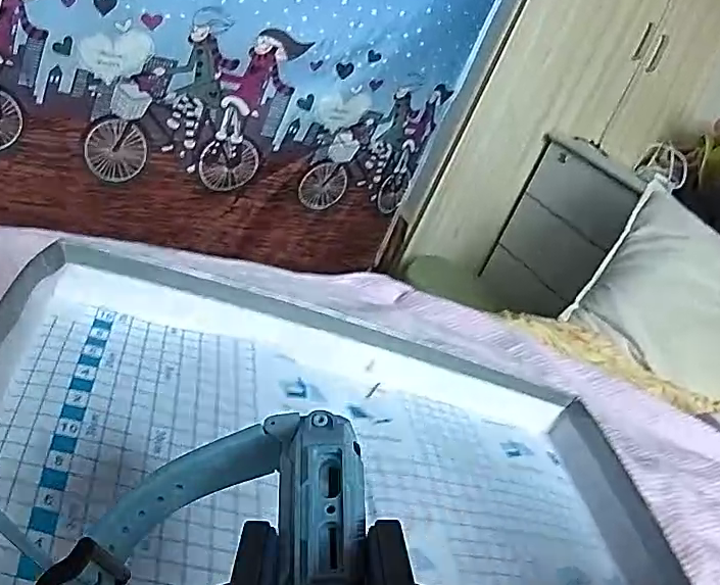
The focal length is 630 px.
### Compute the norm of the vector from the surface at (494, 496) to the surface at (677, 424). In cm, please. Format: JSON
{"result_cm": 28.4}

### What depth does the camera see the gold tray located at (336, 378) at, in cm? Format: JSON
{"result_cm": null}

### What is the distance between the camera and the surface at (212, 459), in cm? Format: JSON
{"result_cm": 13.5}

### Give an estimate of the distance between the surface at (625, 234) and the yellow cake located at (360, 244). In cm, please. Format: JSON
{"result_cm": null}

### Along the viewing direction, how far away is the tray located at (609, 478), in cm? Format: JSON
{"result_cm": 36.4}

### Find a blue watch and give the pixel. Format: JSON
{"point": [320, 539]}

